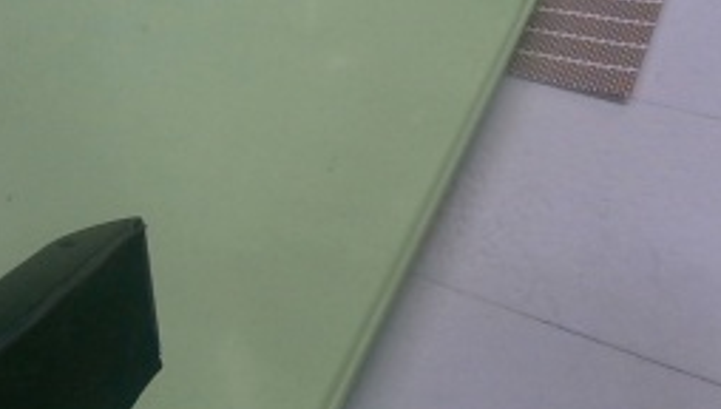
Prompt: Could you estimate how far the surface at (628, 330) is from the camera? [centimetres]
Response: 17.5cm

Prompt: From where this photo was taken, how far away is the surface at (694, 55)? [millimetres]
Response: 220mm

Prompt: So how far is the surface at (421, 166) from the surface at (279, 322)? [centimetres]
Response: 7.2cm

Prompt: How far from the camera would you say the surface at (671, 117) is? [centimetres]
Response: 20.9cm

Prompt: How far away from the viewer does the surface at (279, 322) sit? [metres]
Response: 0.198m

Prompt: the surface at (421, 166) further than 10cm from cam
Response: yes

